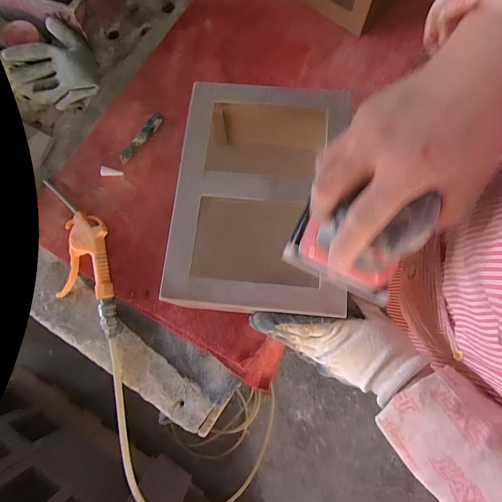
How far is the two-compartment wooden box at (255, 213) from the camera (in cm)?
41.1
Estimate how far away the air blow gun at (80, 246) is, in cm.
45.6
